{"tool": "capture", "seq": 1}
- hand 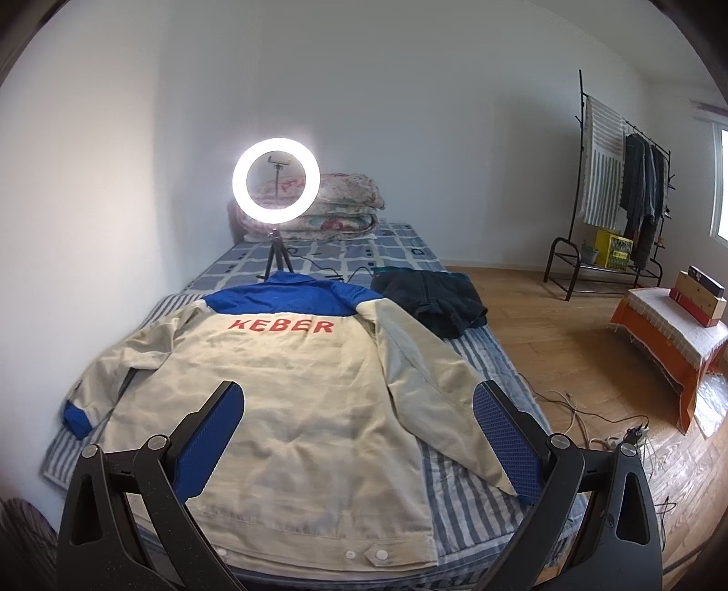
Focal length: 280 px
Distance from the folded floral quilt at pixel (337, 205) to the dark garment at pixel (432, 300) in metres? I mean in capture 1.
Approximately 0.85 m.
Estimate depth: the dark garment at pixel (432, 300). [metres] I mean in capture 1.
Approximately 0.68 m.
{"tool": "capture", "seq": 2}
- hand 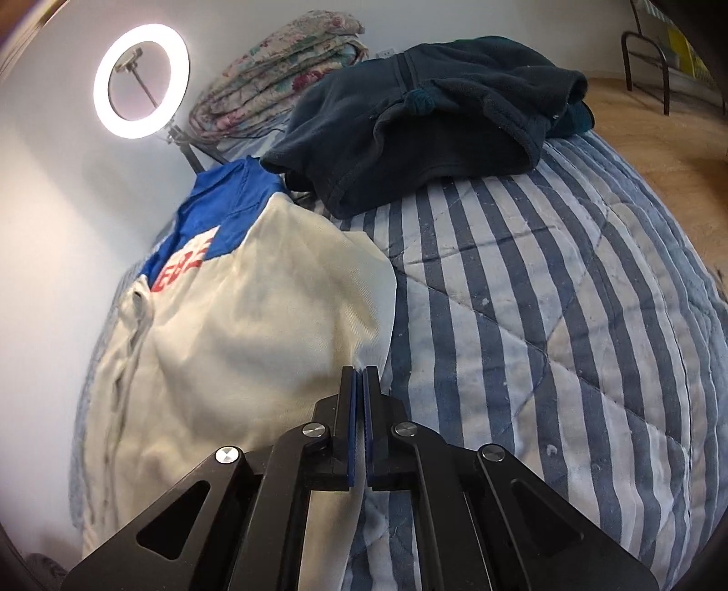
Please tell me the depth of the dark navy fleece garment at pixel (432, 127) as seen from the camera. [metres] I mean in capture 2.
Approximately 0.17 m.
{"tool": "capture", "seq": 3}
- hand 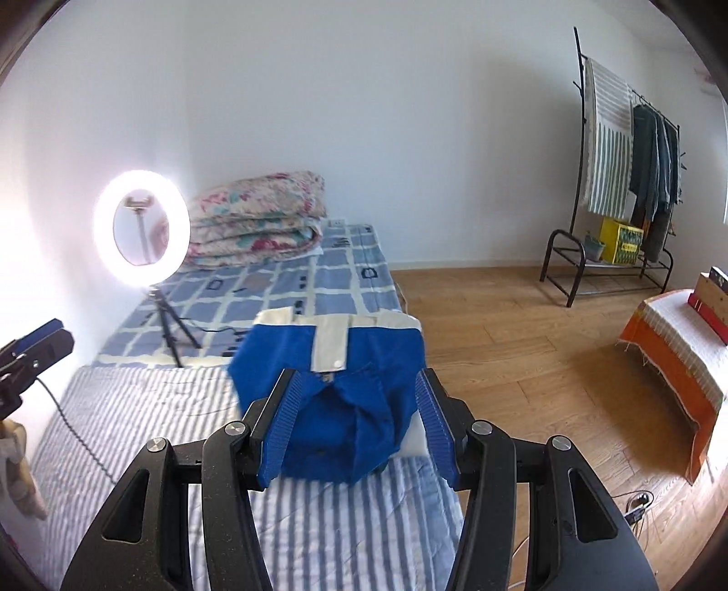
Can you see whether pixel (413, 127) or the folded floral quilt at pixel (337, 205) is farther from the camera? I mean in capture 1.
Pixel (413, 127).
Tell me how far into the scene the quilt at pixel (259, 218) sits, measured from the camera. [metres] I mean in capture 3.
Approximately 1.02 m.
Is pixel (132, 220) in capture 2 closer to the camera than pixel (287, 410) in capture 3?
No.
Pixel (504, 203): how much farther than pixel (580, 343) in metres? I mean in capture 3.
Approximately 0.49 m.
